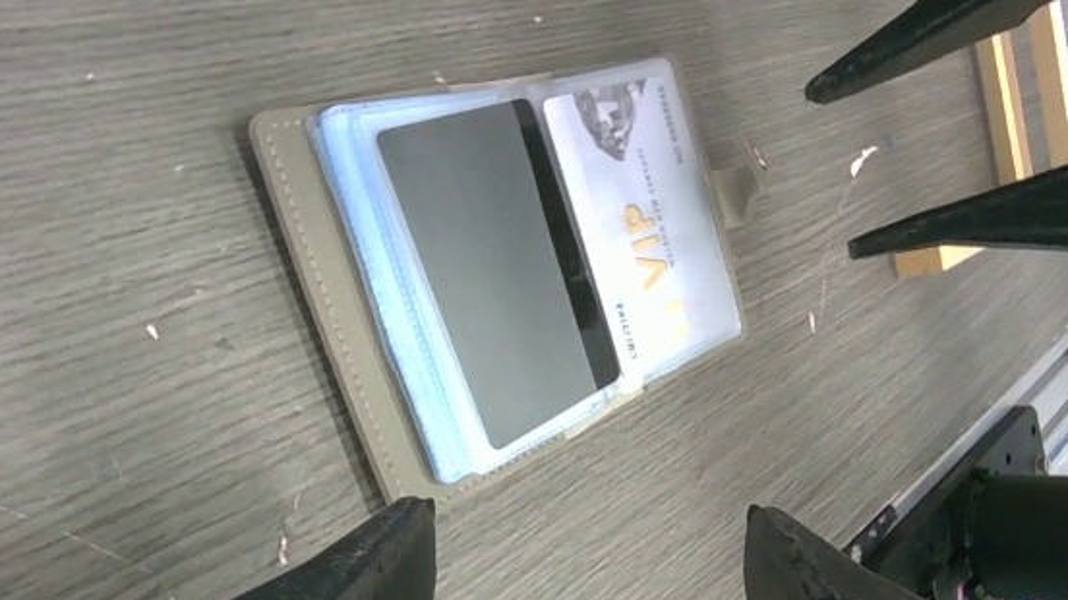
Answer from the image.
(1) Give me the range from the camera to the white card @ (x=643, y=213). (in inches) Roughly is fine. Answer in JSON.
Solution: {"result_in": 10}
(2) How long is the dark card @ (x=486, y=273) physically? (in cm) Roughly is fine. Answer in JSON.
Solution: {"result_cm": 9}
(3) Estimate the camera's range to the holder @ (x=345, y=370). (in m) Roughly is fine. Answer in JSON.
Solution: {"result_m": 0.20}
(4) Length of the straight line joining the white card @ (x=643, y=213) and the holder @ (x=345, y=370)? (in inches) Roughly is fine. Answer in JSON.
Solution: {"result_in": 4}
